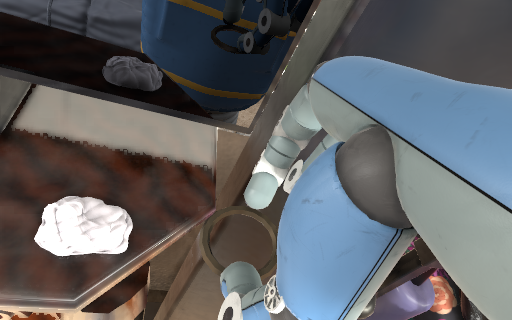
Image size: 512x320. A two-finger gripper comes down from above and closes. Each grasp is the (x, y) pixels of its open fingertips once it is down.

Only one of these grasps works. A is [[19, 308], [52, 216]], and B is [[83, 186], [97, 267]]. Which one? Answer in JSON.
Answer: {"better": "B", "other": "finger_hits_object"}

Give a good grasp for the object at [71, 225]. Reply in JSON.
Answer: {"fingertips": [[72, 268], [98, 193]]}

